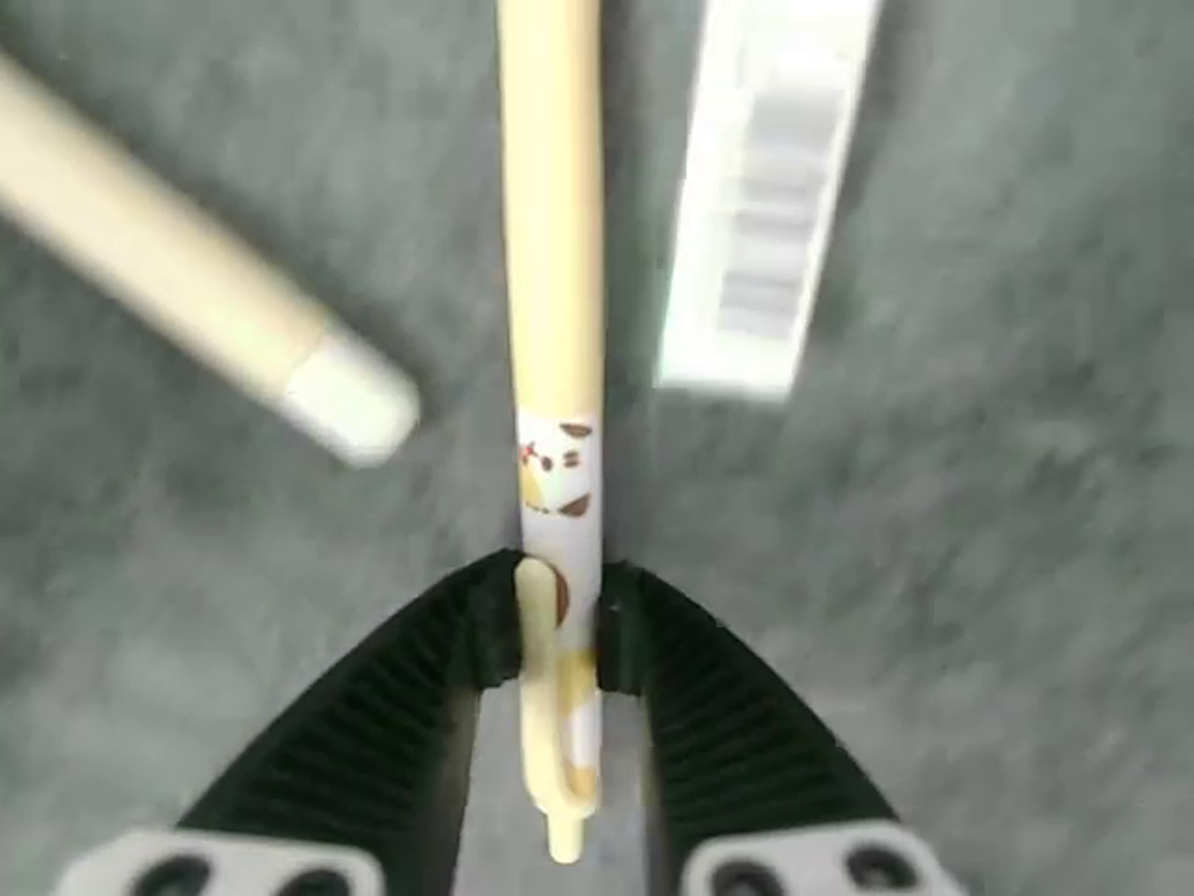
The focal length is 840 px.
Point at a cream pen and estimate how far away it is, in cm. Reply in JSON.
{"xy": [556, 262], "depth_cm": 9.2}
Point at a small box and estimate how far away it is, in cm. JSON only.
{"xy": [775, 189], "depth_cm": 8.7}
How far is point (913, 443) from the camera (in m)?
0.115
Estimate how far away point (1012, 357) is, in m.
0.110
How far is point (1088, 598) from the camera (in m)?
0.126
